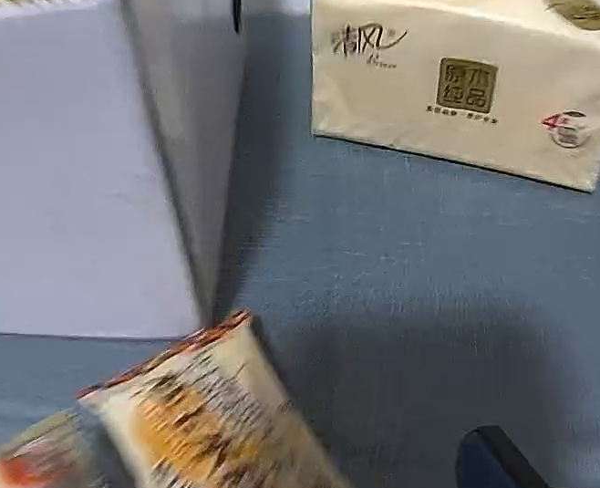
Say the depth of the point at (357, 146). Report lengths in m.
0.254 m
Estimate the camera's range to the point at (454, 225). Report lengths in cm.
22.0 cm
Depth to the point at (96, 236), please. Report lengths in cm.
14.6 cm
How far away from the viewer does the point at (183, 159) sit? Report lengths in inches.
5.8 in
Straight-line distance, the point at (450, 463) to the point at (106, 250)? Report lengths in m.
0.118 m
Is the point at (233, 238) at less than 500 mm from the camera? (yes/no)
Yes
